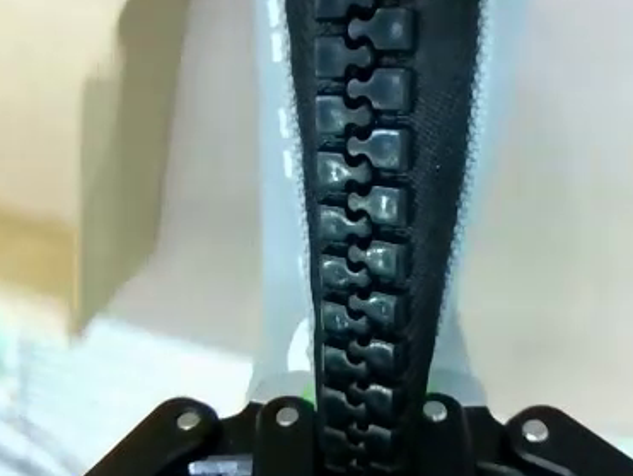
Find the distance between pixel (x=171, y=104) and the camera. 25.8 cm.
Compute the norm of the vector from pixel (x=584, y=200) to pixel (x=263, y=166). 14.3 cm.
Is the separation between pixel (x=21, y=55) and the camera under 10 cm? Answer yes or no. No.
